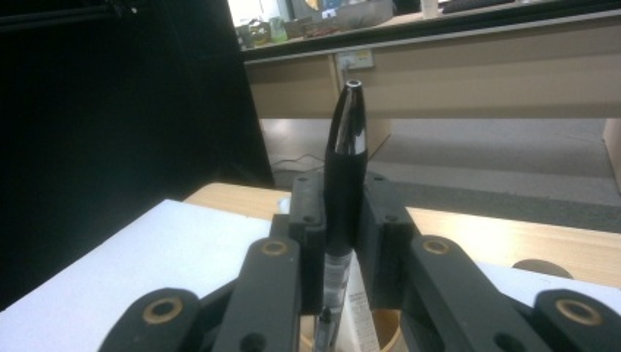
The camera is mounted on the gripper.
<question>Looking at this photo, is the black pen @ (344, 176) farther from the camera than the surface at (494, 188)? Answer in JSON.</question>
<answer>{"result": false}</answer>
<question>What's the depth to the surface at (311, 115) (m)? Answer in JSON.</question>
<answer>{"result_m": 1.77}</answer>
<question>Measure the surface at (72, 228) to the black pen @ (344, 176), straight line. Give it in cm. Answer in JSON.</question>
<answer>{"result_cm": 101}</answer>
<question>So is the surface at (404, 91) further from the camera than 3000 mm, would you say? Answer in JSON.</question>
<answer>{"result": false}</answer>
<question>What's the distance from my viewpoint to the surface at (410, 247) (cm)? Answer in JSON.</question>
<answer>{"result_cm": 7}</answer>
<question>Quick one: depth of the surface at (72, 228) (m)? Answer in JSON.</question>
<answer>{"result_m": 0.85}</answer>
